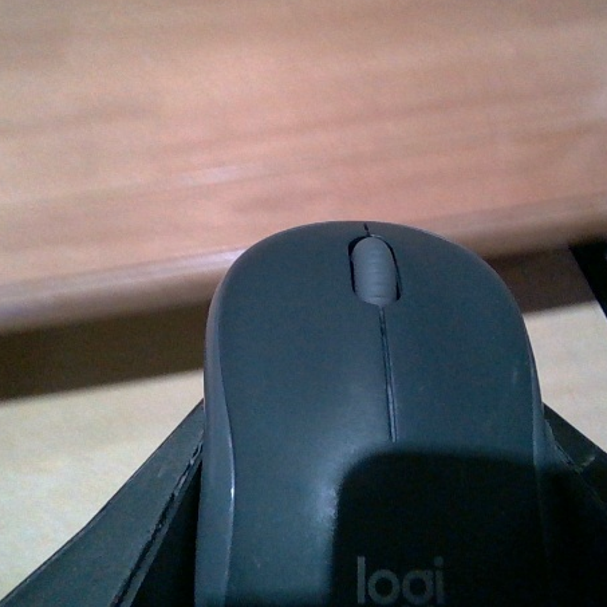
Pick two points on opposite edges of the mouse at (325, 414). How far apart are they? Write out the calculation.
Physical size ≈ 5.2 cm
Edge pixels: (205, 414), (543, 414)
Apparent size = 543 - 205 = 338 px
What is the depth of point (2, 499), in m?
0.232
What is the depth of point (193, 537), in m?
0.076
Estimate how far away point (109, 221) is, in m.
0.212
